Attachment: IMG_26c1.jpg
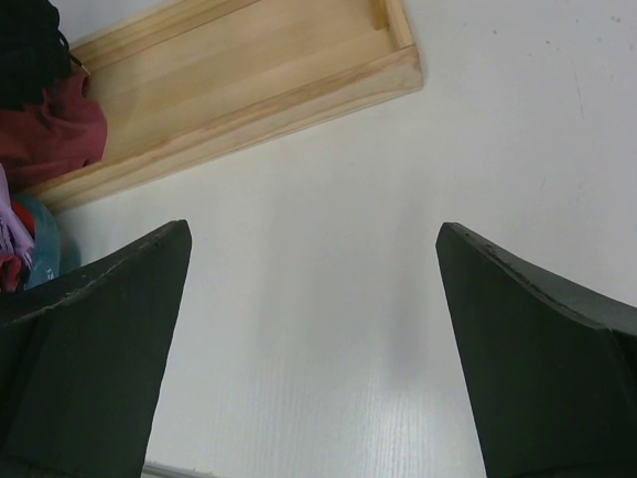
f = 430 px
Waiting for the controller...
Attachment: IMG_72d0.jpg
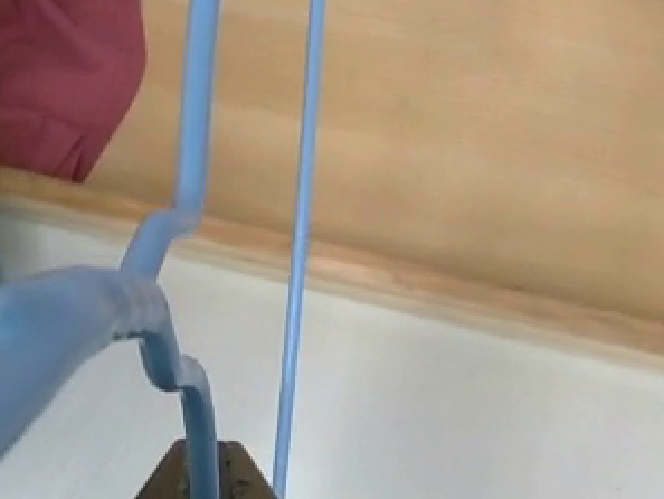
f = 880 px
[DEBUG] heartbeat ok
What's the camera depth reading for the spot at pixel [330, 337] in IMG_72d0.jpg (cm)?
51.4
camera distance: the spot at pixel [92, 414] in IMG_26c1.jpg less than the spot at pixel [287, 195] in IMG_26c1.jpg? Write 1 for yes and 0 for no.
1
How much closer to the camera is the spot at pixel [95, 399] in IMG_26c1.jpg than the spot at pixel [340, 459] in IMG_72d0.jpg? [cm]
40.5
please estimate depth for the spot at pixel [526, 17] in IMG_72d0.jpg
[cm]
54.2
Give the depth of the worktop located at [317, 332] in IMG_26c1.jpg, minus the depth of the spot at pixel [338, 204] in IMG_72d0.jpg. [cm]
-11.4
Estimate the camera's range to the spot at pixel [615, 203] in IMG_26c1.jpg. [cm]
36.2
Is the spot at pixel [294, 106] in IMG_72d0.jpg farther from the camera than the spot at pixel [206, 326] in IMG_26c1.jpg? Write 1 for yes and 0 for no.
1
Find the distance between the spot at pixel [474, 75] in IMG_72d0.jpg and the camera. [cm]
53.7
